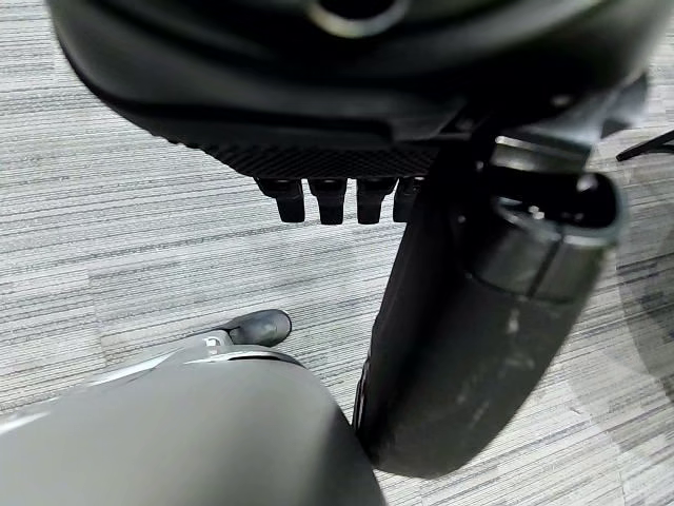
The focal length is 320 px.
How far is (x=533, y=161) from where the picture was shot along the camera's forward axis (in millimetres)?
52

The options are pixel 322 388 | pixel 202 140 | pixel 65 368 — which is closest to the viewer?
pixel 202 140

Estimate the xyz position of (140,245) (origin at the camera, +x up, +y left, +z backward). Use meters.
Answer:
(0.037, 0.371, -0.554)

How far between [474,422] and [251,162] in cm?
7.8

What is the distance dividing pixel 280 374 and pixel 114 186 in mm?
601

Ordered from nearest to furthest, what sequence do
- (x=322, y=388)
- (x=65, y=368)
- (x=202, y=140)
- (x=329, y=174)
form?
(x=202, y=140) → (x=329, y=174) → (x=322, y=388) → (x=65, y=368)

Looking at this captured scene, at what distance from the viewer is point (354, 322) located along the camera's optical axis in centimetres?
61.1

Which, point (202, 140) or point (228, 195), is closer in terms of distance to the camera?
point (202, 140)

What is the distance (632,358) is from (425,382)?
0.962 m

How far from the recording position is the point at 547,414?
2.259 ft

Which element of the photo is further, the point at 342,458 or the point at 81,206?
the point at 81,206

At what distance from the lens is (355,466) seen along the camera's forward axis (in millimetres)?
88

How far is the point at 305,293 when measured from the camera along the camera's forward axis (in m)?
0.602

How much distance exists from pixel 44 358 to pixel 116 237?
222mm

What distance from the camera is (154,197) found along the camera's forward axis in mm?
567

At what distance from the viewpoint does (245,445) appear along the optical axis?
100 millimetres

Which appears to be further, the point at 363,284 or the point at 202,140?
the point at 363,284

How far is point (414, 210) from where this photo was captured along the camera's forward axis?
2.51 inches

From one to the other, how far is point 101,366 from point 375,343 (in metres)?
0.633

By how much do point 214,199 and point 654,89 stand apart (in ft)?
3.944

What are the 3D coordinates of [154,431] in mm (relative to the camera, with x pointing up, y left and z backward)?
(-56, 68, -109)

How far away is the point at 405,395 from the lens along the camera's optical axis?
6.5 centimetres

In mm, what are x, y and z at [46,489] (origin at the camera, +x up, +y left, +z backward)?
(-62, 86, -87)
